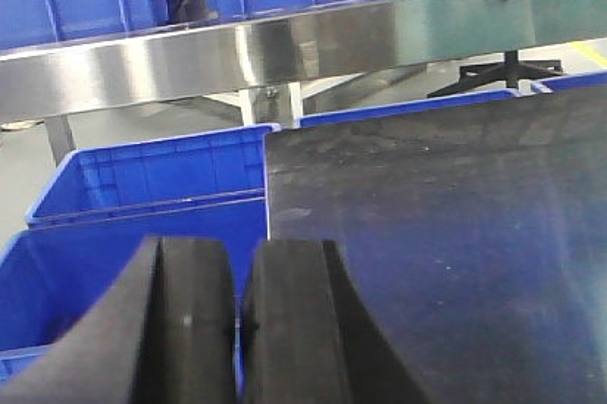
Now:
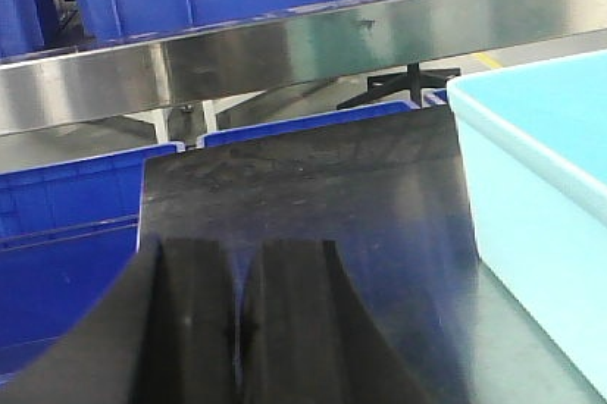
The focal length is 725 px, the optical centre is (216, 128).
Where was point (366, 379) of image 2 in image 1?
on the gripper
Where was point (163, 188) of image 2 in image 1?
[287, 162]
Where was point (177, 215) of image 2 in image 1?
[303, 187]
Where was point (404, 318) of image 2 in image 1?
[554, 295]
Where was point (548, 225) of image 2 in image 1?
out of view
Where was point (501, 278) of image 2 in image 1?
out of view
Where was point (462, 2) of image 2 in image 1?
out of view
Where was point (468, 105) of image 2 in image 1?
out of view
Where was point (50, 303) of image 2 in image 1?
hidden
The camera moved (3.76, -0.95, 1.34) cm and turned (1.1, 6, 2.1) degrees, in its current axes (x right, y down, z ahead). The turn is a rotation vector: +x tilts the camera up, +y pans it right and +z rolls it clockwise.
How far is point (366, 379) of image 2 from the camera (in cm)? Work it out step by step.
Same point in image 1: it moves with the camera, so can't triangulate
Depth by eye ≈ 8.3 cm
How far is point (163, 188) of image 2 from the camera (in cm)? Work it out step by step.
Same point in image 1: (287, 162)
Lens distortion: small
Without the rotation = (287, 162) rotated by (-1.1, -6, -2.1) degrees = (212, 175)
Shift in x = 212 - 163 = 49 px
Pixels from centre = 212 - 216 = -4 px
Depth = (focal length × move right - pixels from centre × move ahead) / shift = (725 × 3.76 - (-4) × 1.34) / 49 = (2726 - (-5.36)) / 49 = 2731.36 / 49 = 55.7 cm
